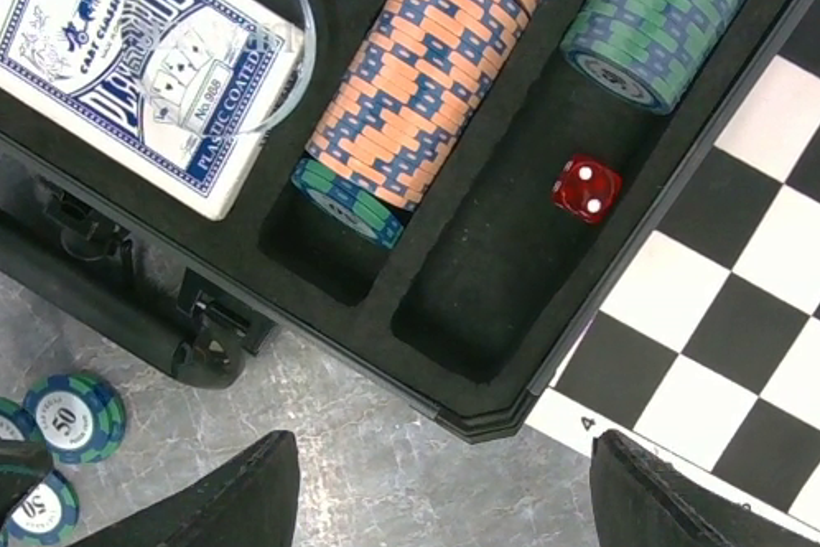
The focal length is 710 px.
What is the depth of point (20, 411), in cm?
28.6
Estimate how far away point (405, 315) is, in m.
0.250
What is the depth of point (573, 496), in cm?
30.4
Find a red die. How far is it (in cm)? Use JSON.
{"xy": [587, 183], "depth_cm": 23.0}
